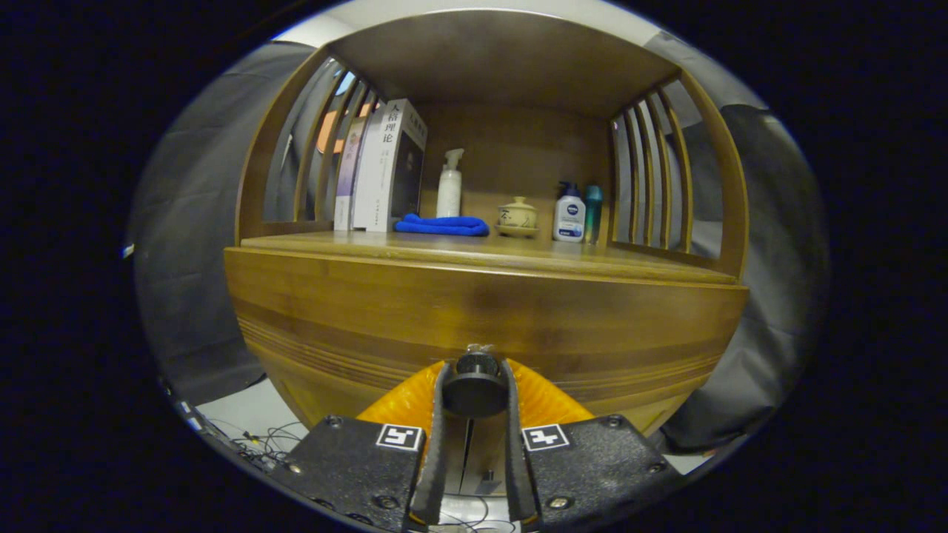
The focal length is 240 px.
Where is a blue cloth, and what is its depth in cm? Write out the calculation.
Location: (442, 225)
Edge pixels: (396, 223), (489, 227)
Size in pixels = √((489 - 396)² + (227 - 223)²) = 93 px
Actual size ≈ 14.1 cm
Distance = focal length · actual size / size in pixels = 240 · 14.1 / 93 = 36.4 cm
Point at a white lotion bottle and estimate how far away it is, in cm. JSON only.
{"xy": [569, 215], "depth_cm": 43.3}
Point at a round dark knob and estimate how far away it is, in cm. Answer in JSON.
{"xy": [475, 386], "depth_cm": 10.5}
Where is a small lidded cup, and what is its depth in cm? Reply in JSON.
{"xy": [518, 215], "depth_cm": 39.8}
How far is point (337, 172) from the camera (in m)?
0.311
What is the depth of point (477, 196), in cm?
46.9
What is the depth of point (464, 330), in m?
0.147
